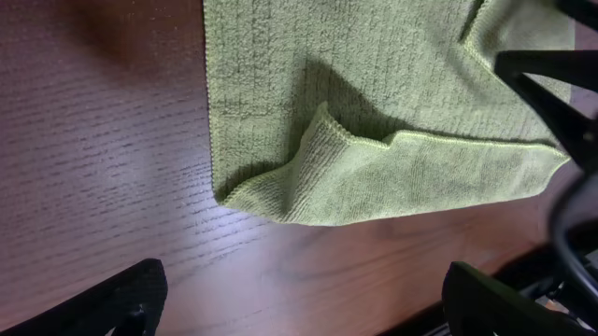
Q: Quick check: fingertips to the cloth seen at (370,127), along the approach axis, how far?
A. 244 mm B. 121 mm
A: B. 121 mm
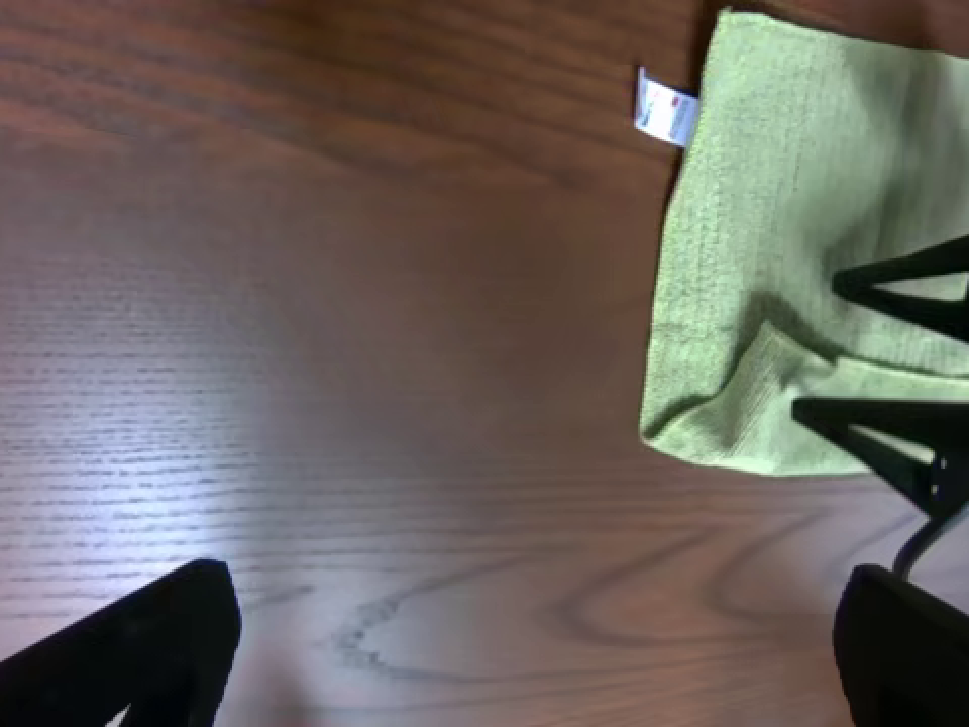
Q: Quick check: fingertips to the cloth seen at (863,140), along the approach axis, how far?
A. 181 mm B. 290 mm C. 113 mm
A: B. 290 mm
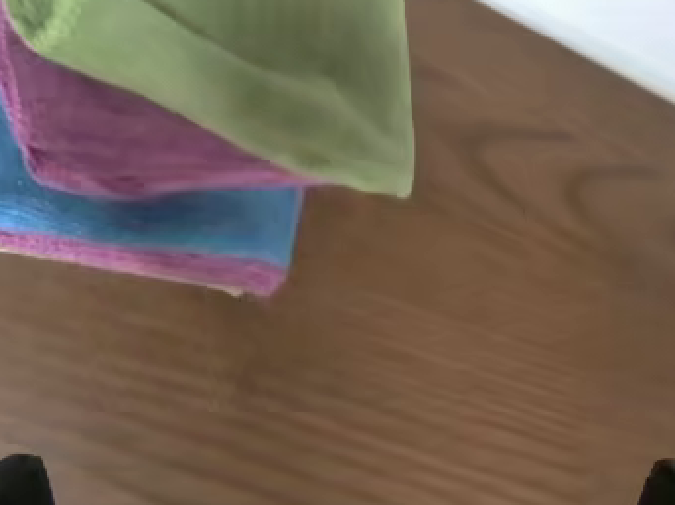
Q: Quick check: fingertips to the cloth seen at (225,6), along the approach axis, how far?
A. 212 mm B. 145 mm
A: B. 145 mm
